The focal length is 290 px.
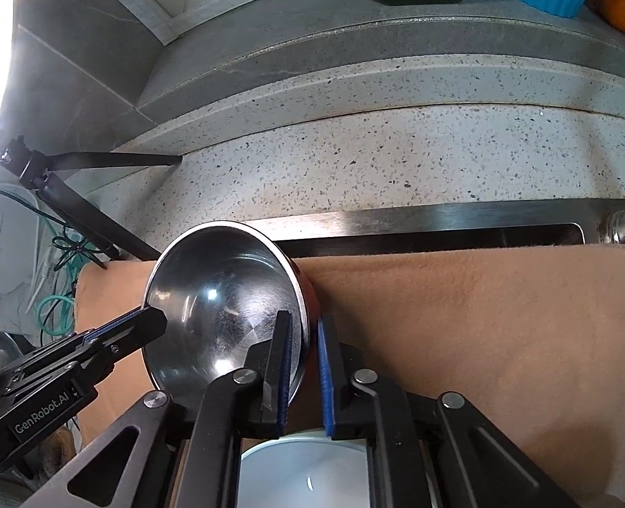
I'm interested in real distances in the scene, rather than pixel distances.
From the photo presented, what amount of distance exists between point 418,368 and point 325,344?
2.95 inches

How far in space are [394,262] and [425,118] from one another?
13.4 cm

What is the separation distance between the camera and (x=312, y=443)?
3.90 inches

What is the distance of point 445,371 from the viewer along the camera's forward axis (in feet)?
0.44

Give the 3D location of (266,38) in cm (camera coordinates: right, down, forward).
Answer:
(-3.4, -17.0, 17.8)

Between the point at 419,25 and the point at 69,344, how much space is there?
0.31m

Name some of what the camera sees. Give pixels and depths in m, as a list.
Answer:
- white bowl [303, 492]: 0.115 m
- speckled grey counter [391, 153]: 0.210 m
- steel bowl [224, 306]: 0.165 m
- metal sink [438, 223]: 0.185 m

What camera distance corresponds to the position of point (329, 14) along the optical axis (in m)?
0.16

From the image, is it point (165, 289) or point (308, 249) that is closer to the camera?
point (165, 289)

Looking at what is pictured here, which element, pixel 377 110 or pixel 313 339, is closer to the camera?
pixel 313 339

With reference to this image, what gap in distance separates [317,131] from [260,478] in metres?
0.26

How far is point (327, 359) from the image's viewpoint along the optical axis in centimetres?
9.0

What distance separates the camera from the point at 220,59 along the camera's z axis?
0.19m

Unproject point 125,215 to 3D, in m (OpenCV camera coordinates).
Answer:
(-0.244, -0.050, 0.315)

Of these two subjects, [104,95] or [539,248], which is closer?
[539,248]

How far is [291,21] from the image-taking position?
17.3 cm

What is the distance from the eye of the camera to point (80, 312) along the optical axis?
0.25 m

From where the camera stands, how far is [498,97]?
0.17 meters
